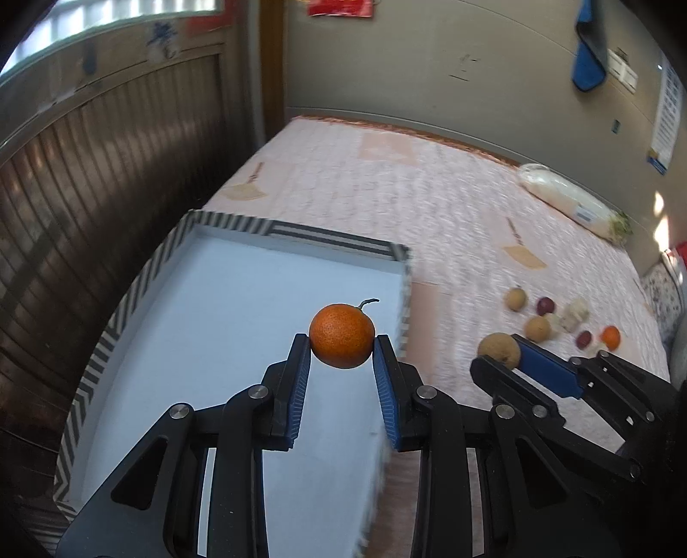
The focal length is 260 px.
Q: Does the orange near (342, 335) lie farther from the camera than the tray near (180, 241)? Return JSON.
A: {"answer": false}
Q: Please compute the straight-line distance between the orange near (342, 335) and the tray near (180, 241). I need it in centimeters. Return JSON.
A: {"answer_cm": 20.9}
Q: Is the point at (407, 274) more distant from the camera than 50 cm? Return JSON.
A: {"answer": false}
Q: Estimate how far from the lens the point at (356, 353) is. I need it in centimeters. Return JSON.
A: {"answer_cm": 11.3}
